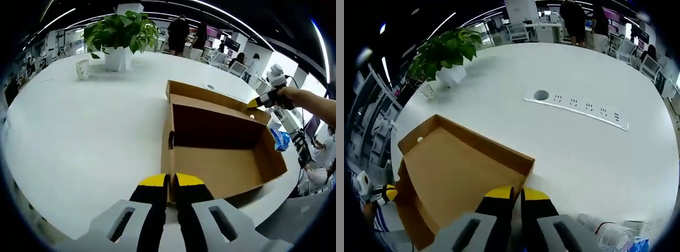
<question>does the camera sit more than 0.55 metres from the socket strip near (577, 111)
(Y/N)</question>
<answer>N.</answer>
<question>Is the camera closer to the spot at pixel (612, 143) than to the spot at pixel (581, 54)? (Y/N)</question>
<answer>Y.</answer>
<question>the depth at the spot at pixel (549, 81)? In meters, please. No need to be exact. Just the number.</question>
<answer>0.31</answer>
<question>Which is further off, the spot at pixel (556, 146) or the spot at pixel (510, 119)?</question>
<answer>spot at pixel (510, 119)</answer>
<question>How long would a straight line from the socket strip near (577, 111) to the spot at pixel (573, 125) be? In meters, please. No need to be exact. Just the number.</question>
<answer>0.04</answer>
